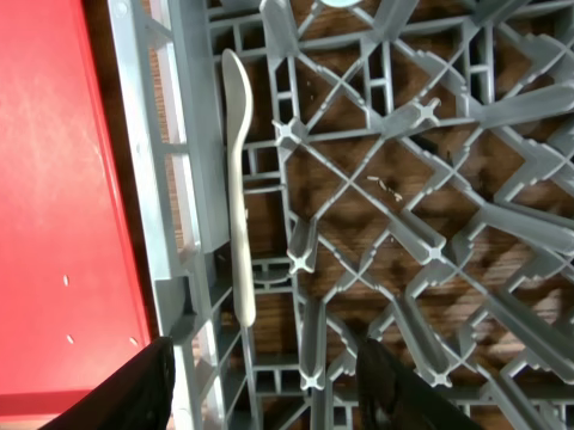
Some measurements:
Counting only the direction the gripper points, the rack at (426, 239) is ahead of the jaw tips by 6.6 cm.
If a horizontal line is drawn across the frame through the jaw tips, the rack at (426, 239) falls above it.
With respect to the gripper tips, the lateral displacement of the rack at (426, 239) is 6.4 cm to the right.
